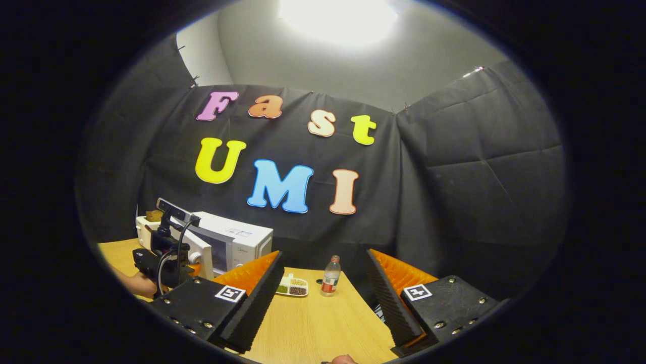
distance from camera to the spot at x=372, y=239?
883 mm or so.
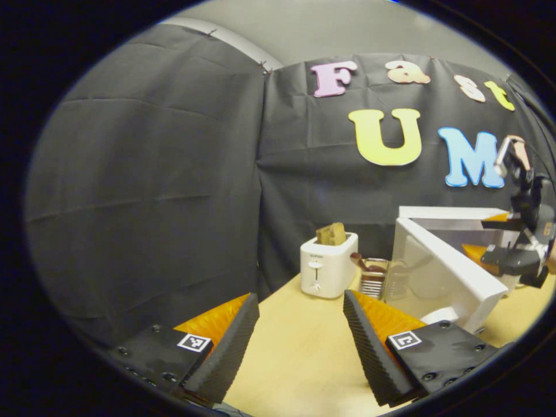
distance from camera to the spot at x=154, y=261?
512 mm or so.
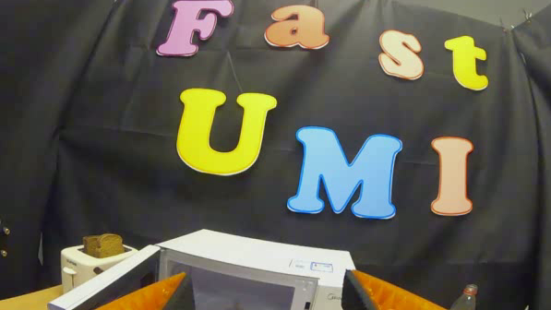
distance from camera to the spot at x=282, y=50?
1014 mm or so.
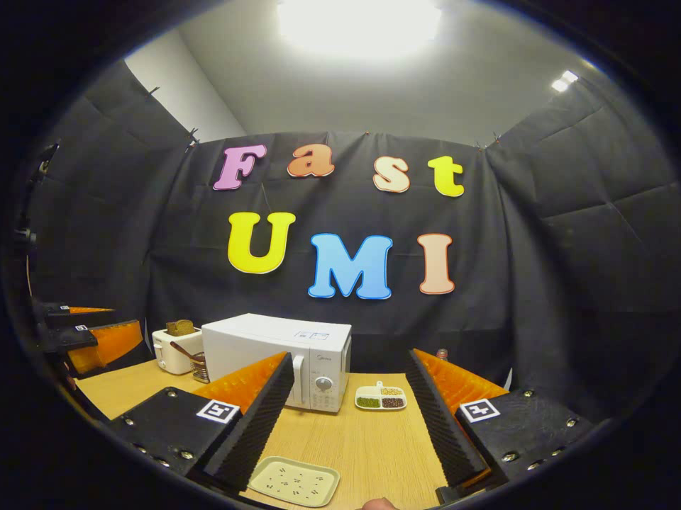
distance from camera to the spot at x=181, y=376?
512 mm or so.
